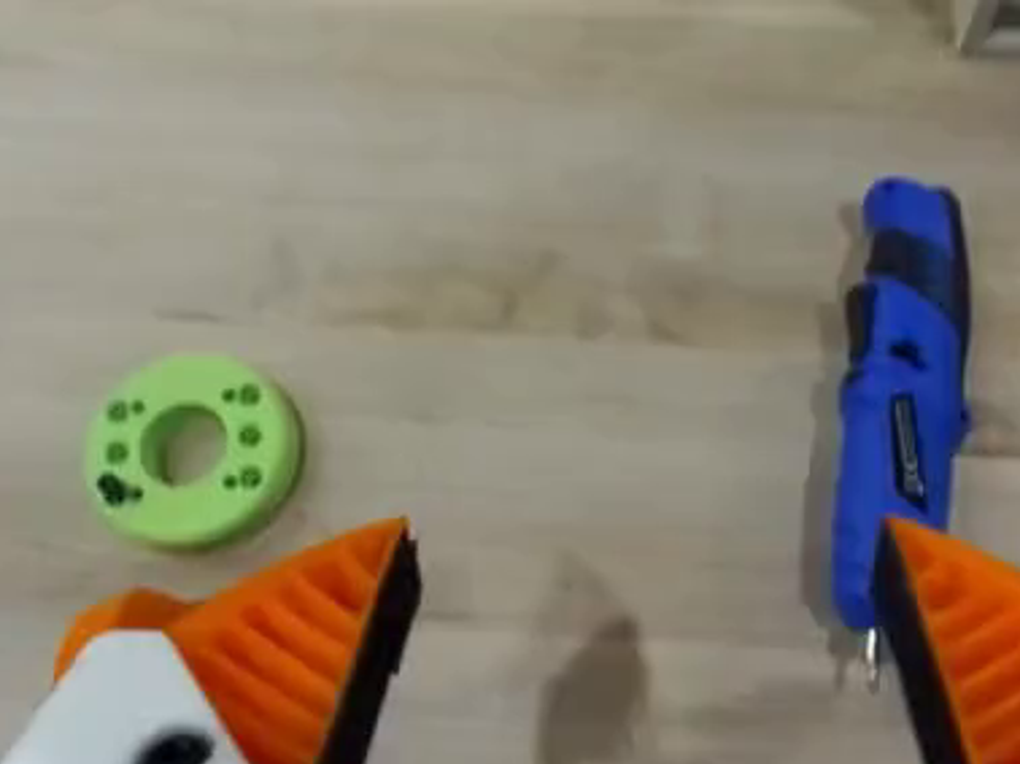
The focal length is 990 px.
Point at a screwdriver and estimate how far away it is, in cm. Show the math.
Pixel: (905, 306)
Opposite edges: (844, 429), (965, 436)
Apparent span = sqrt((965 - 844)^2 + (436 - 429)^2) = 121 px
Real span ≈ 5.2 cm
Distance = focal length * real span / apparent span = 990 * 5.2 / 121 = 42.5 cm
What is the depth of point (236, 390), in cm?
43.3
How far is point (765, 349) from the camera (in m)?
0.455
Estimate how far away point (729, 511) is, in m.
0.435
